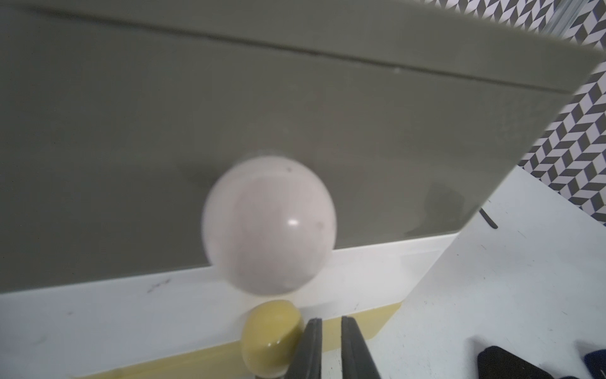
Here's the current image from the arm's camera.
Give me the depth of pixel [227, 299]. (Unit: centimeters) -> 9.0 cm
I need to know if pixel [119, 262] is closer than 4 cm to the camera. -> No
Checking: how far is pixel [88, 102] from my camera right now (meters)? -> 0.039 m
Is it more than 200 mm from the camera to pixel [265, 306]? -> No
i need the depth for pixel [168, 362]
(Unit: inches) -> 4.4 in
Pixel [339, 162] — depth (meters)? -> 0.061 m
